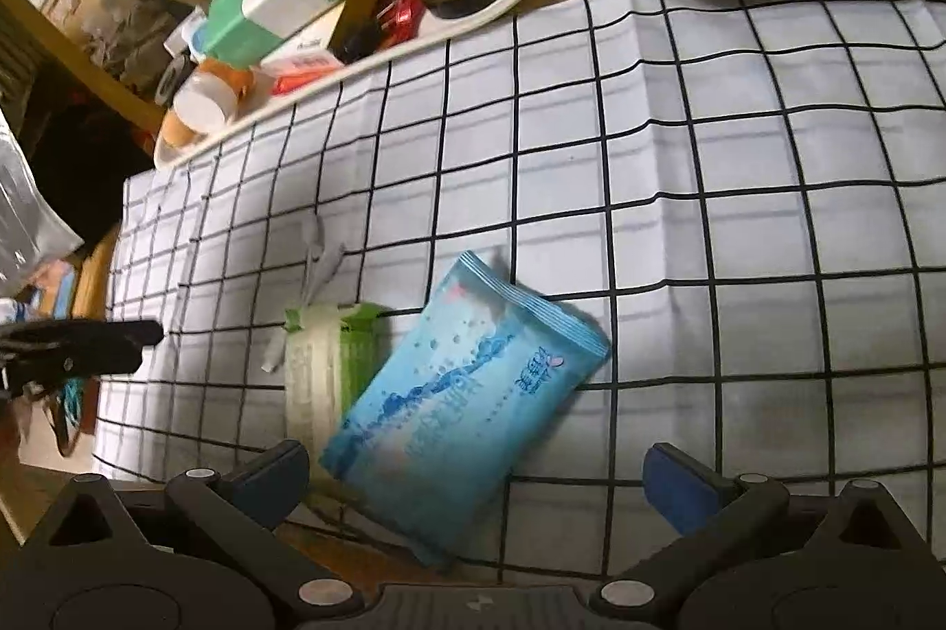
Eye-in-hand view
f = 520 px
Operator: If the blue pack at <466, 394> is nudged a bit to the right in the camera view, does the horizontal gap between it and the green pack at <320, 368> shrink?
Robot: no
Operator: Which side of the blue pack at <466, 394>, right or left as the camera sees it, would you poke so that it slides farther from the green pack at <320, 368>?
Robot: left
